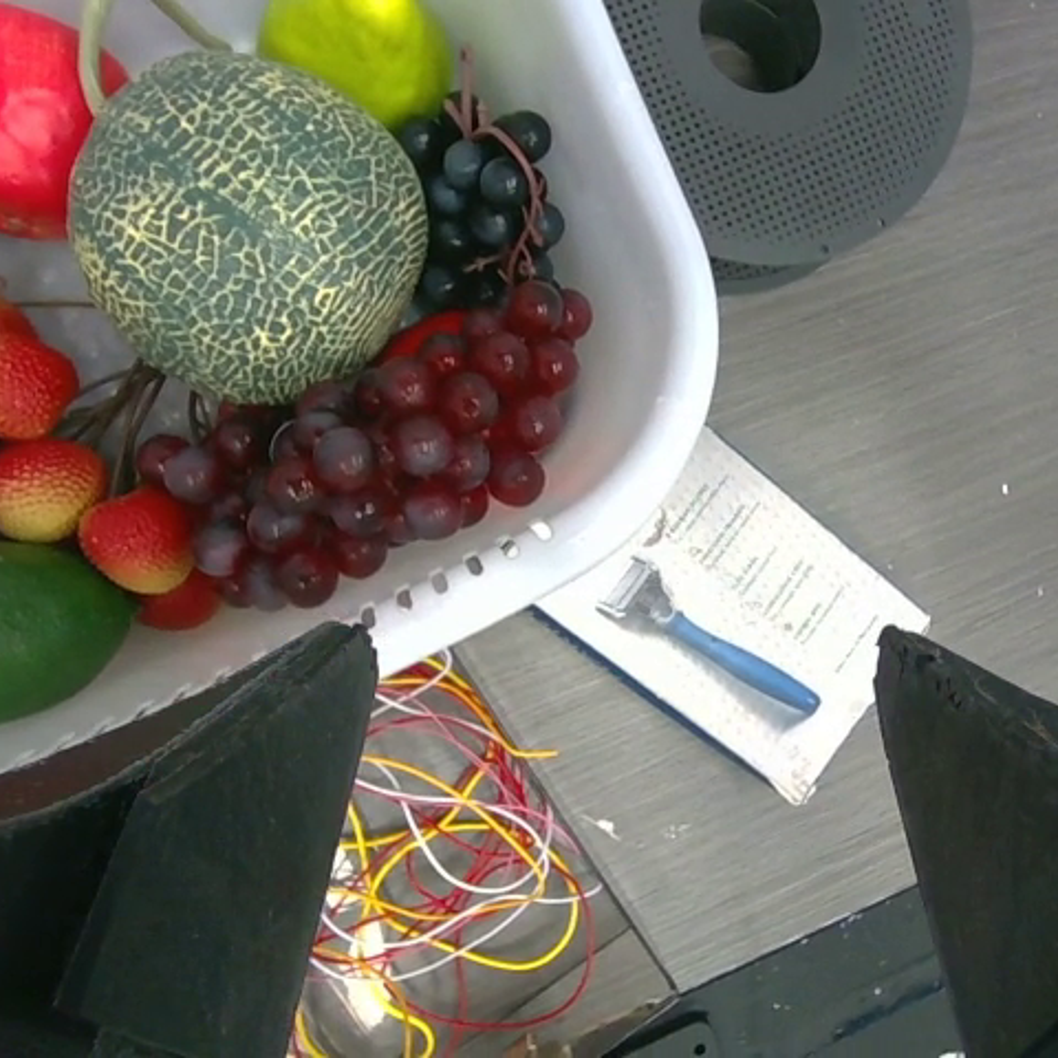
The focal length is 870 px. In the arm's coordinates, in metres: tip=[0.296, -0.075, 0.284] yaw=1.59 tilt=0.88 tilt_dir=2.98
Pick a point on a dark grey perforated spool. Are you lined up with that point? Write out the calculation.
Dark grey perforated spool: pixel (794, 175)
Going straight down, the gripper lands at: (542, 588)
Offset right in the image ≈ 0.115 m
Offset up in the image ≈ 0.168 m
Image right, in the arm's axes = (cos(yaw), sin(yaw)) = (cos(1.59), sin(1.59)) = (-0.019, 1.000)
Image up, in the arm's axes = (-sin(yaw), cos(yaw)) = (-1.000, -0.019)
Move = offset right × image right + offset up × image up = 0.115 × (-0.019, 1.000) + 0.168 × (-1.000, -0.019) = (-0.170, 0.112) m
Target = tip + move = (0.296, -0.075) + (-0.170, 0.112) = (0.126, 0.037) m
Length of the move = √((-0.170)² + 0.112²) = 0.204 m
Lined up (within 0.02 m)? 0.204 ≥ 0.02, so no
